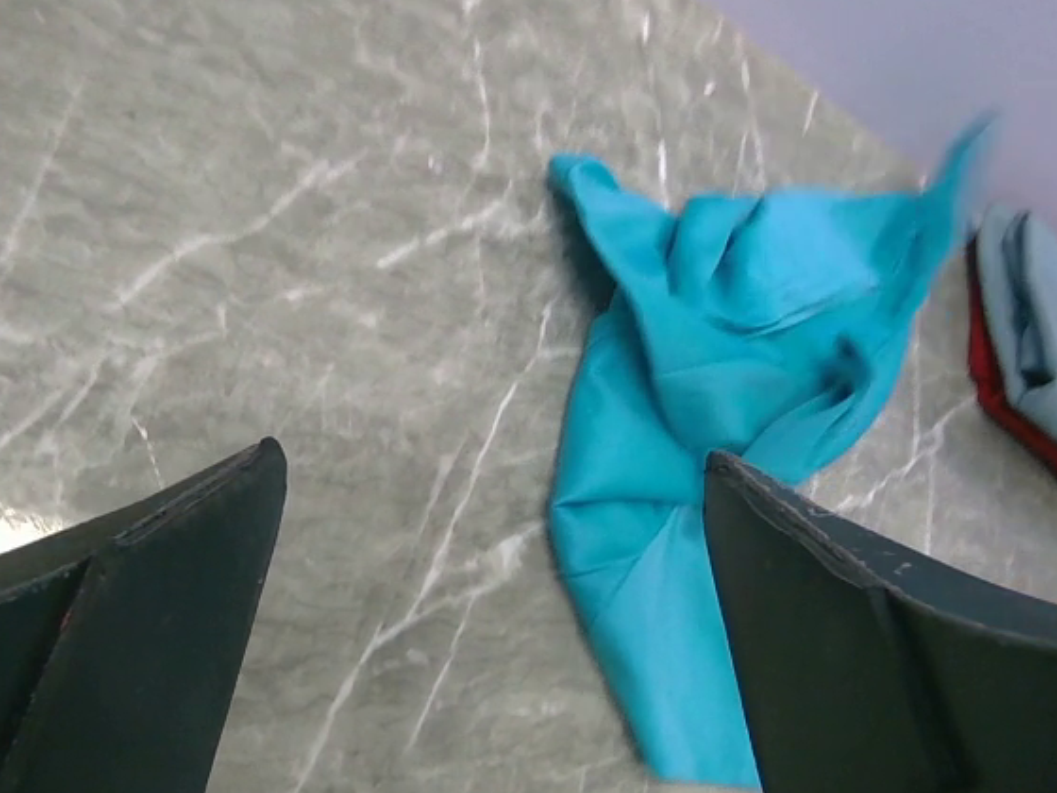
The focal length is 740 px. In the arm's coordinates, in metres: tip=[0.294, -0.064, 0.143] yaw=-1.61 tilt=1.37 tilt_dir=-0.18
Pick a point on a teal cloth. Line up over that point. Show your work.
Teal cloth: pixel (752, 335)
Spot straight below the gripper: (285, 569)
Offset right in the image ≈ 0.197 m
Offset up in the image ≈ 0.129 m
Image right, in the arm's axes = (cos(yaw), sin(yaw)) = (cos(-1.61), sin(-1.61)) = (-0.039, -0.999)
Image up, in the arm's axes = (-sin(yaw), cos(yaw)) = (0.999, -0.039)
Move = offset right · image right + offset up · image up = 0.197 · (-0.039, -0.999) + 0.129 · (0.999, -0.039) = (0.121, -0.202) m
New position = tip + move = (0.294, -0.064) + (0.121, -0.202) = (0.415, -0.266) m
Length of the move = √(0.121² + (-0.202)²) = 0.235 m
Lined up to begin with (within 0.02 m)? 0.235 ≥ 0.02, so no
